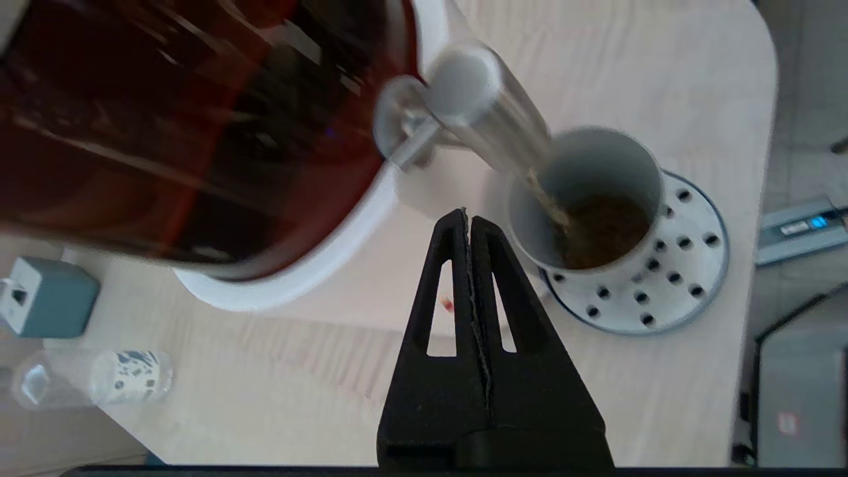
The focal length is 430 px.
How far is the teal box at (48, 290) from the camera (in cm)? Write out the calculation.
Actual size ≈ 14.7 cm
Edge pixels: (42, 338), (53, 260)
Size in the image = sqrt((53 - 42)^2 + (338 - 260)^2) = 79 px
Depth = focal length * actual size / size in the image = 430 * 14.7 / 79 = 80.0 cm
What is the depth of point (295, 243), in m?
0.183
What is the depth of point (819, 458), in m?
0.605
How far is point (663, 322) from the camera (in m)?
0.274
